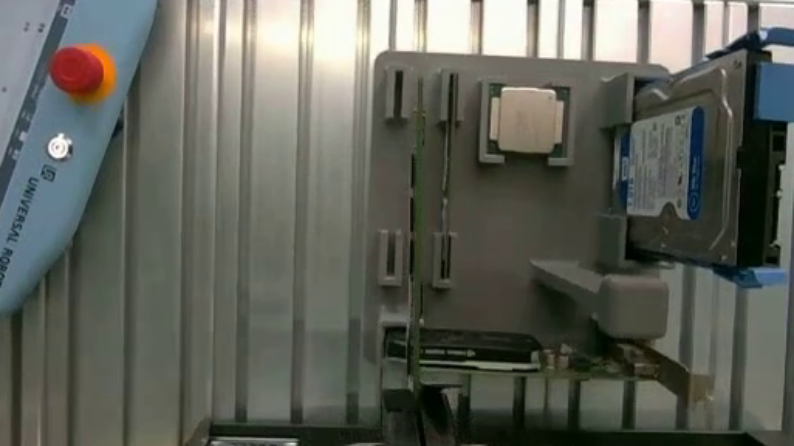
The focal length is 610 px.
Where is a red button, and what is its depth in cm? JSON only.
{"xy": [76, 68], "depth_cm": 36.4}
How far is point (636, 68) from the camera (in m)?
0.425
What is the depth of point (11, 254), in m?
0.389
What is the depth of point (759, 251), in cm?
28.0
